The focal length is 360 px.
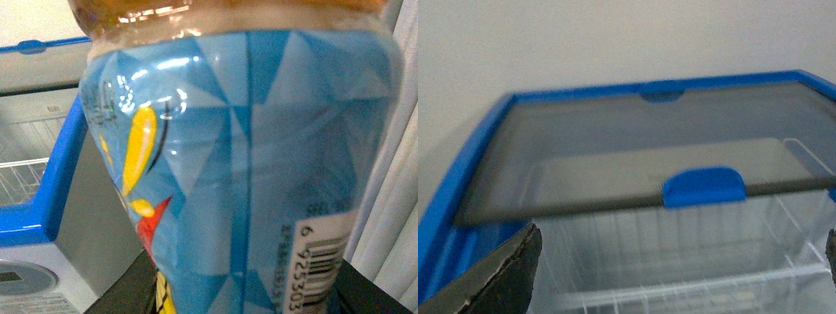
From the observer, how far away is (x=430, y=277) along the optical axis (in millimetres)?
291

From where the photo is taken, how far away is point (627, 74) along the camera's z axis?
61.5 centimetres

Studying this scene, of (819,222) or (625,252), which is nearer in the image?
(819,222)

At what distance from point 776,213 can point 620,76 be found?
0.366m

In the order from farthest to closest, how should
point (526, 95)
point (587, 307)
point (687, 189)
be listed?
point (526, 95)
point (587, 307)
point (687, 189)

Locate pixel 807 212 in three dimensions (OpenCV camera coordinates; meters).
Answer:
(0.278, 0.086, 0.534)

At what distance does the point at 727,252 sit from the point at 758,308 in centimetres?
15.4

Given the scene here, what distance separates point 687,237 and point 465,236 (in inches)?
17.61

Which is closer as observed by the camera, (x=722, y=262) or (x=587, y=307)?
(x=587, y=307)

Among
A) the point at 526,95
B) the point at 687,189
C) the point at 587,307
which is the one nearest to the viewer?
the point at 687,189

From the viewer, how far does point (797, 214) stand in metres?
0.560

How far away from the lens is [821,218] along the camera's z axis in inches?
19.44

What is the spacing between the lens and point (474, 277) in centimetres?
7.6

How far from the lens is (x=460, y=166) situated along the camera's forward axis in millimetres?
394

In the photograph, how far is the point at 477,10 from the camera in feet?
1.812

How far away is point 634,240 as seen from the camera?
0.683 meters

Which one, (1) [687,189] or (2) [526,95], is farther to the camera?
(2) [526,95]

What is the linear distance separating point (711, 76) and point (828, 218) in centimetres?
29.7

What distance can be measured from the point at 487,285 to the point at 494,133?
44.6 cm

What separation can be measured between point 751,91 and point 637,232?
12.78 inches

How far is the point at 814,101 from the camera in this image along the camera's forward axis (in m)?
0.516

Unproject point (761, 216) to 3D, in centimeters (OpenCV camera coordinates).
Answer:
(25.6, 11.5, 66.7)

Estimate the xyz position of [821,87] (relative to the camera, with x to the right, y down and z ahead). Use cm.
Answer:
(30.5, -10.9, 54.3)
